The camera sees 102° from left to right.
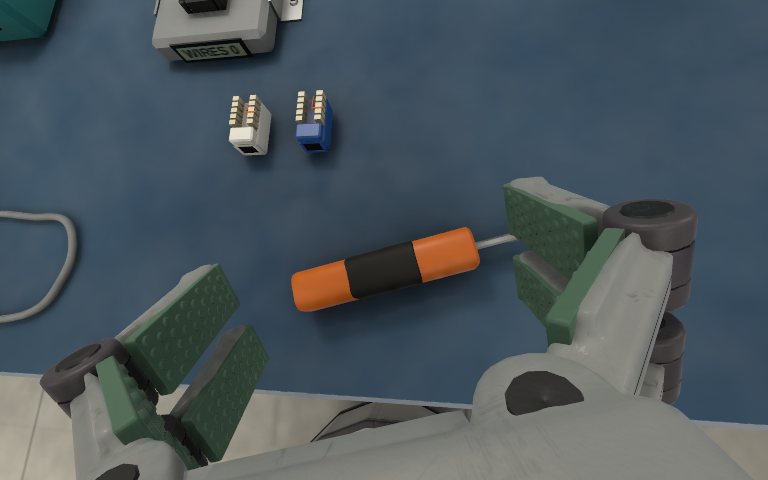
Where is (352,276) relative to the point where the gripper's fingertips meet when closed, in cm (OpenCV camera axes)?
(-1.2, 0.3, 3.4)

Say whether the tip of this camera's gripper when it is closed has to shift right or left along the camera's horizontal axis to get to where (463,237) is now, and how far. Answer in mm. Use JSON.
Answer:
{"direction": "right", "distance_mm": 45}

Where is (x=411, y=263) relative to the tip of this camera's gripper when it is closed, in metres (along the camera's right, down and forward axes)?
(0.018, -0.004, 0.032)

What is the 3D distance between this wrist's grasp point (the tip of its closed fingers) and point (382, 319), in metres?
0.061

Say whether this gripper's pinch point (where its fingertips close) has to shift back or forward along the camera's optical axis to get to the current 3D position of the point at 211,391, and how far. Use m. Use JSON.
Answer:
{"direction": "back", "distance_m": 0.026}

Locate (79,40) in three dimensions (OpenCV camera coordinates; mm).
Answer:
(-259, -170, 265)

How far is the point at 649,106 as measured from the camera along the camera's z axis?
187 mm

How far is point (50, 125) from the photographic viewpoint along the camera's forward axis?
24.9cm

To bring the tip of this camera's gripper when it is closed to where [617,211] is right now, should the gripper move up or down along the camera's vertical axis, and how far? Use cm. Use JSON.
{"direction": "up", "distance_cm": 2.3}

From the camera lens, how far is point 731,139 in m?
0.177

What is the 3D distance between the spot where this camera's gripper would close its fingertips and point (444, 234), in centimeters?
5.4

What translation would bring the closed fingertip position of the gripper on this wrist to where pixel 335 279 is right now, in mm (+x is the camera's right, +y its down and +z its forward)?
(-21, 4, 36)

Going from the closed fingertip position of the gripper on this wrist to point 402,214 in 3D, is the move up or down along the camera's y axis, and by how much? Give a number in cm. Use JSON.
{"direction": "up", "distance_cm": 3.2}

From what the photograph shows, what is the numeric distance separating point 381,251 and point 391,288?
0.020m

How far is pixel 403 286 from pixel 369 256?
24mm

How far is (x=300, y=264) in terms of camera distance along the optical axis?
0.642ft

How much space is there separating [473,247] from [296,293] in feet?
0.312

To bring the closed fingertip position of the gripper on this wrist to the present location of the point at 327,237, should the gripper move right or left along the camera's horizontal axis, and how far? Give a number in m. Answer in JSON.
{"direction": "left", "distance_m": 0.032}

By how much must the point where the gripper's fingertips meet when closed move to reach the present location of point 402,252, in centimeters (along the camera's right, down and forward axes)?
(1.4, -1.0, 3.4)

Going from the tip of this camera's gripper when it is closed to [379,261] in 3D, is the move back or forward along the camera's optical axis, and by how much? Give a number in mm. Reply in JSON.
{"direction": "forward", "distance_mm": 34}
